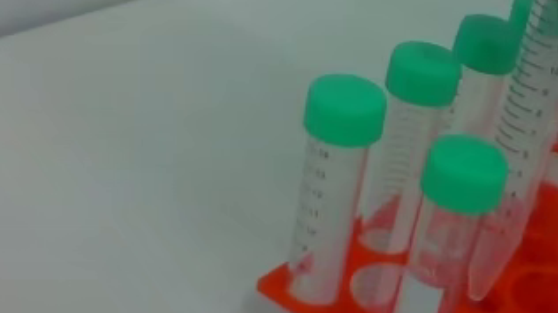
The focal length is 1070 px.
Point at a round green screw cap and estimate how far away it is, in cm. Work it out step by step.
Location: (345, 106)
Opposite edges: (305, 104), (384, 117)
Size in the image = √((384 − 305)² + (117 − 104)²) = 80 px
Real size ≈ 1.9 cm
Depth = focal length × real size ÷ size in the image = 1070 × 1.9 ÷ 80 = 25.4 cm
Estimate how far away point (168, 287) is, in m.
0.355
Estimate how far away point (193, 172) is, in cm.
41.3
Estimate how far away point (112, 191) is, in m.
0.391
